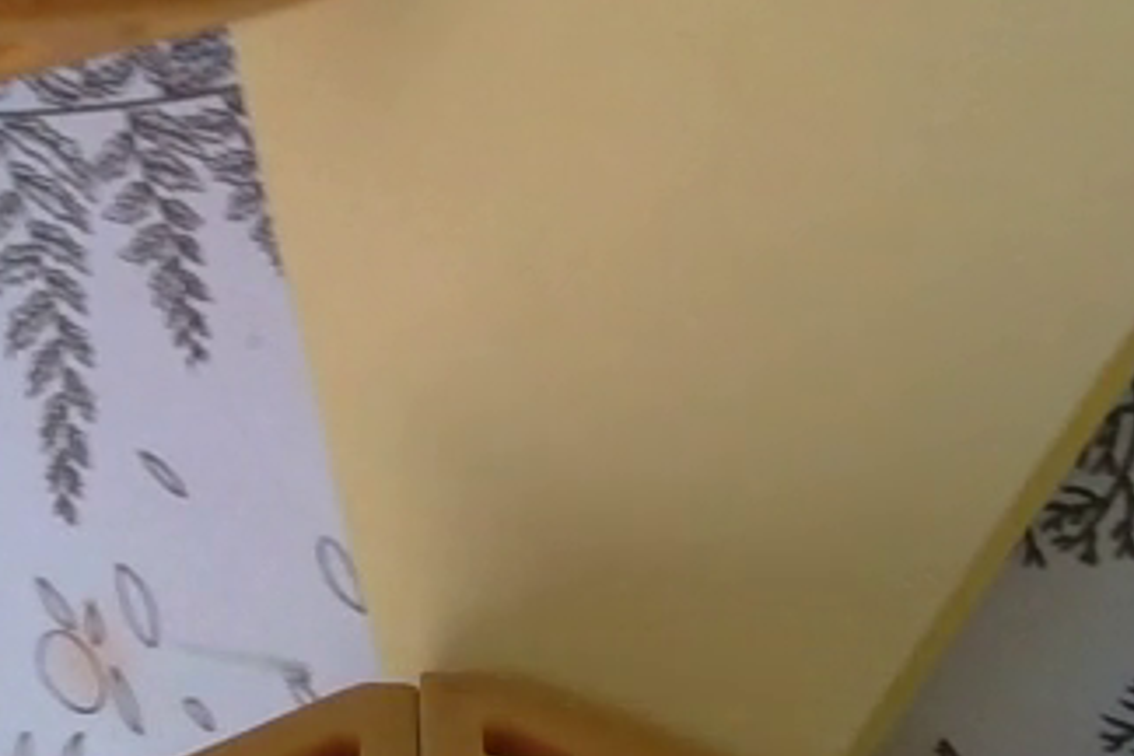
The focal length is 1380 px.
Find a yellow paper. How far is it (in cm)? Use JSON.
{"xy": [785, 99], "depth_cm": 7.8}
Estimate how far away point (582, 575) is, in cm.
8.8
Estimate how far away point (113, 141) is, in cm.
11.1
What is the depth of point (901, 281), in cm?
7.5
